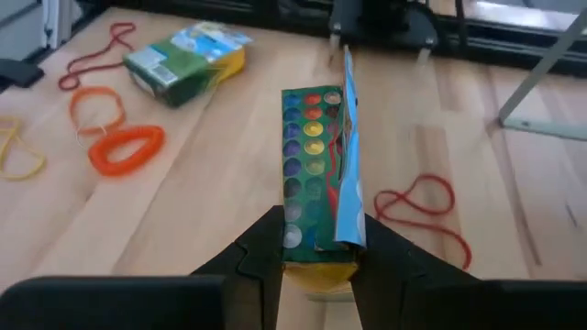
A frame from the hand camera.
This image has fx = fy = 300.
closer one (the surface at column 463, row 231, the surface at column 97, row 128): the surface at column 463, row 231
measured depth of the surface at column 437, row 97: 31.6 cm
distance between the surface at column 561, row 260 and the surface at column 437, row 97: 18.1 cm
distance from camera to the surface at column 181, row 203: 22.3 cm
